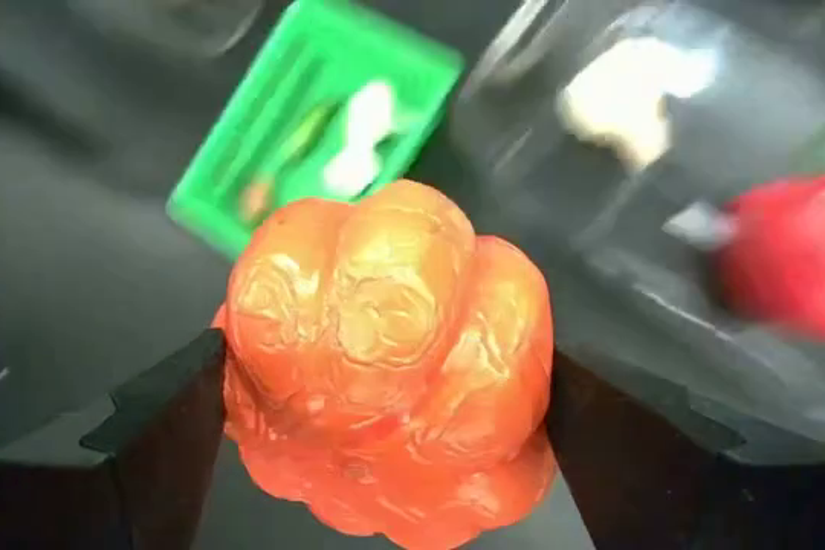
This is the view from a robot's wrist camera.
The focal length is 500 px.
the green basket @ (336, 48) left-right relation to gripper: Left.
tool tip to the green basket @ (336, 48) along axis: 26.9cm.
